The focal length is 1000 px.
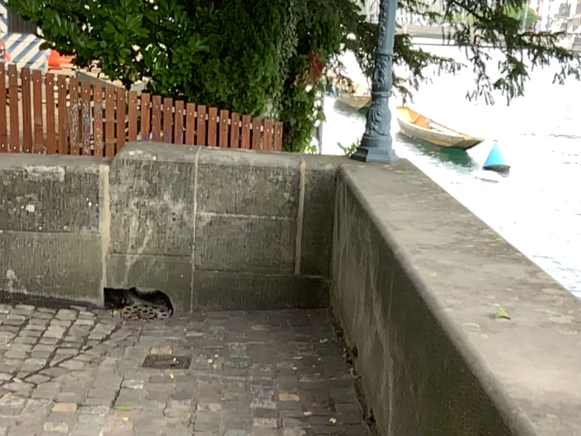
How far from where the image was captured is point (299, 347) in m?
4.70

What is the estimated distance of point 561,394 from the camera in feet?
6.53

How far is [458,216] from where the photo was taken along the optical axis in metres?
3.92

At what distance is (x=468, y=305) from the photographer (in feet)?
8.59

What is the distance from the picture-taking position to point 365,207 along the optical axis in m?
4.15

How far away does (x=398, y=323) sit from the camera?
125 inches

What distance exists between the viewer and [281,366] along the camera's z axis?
14.4 ft
